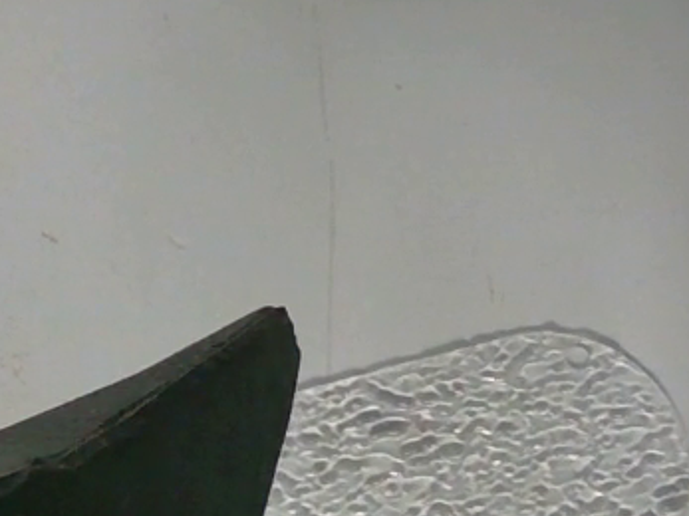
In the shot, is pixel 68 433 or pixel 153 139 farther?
pixel 153 139

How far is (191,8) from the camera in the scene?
39.8cm

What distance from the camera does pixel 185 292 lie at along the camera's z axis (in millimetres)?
382

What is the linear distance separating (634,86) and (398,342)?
0.491ft

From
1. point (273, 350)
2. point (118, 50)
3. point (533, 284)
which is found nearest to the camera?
point (273, 350)

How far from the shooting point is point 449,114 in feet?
1.209

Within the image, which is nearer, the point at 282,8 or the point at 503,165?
the point at 503,165

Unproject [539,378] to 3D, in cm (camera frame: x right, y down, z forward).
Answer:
(8.0, 5.0, 34.7)

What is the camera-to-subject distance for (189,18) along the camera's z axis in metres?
0.397

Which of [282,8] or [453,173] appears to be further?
[282,8]

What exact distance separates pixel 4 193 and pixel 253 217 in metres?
0.107

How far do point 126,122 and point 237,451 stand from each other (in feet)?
0.954

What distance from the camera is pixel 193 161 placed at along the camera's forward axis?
38.9cm

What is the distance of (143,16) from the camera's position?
402 millimetres

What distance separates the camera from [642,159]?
0.349 meters

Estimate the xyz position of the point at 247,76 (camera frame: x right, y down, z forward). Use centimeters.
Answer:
(-4.0, -7.9, 38.9)

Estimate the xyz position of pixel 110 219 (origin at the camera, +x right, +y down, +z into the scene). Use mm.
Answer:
(-95, -17, 393)

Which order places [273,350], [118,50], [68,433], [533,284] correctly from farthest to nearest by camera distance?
[118,50] → [533,284] → [273,350] → [68,433]

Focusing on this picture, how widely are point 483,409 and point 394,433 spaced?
3.8 cm

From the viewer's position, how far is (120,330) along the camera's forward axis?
38.6cm

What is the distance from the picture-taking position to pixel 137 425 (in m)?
0.102

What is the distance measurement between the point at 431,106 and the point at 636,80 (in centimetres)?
9.0

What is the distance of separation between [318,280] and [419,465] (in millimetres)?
87
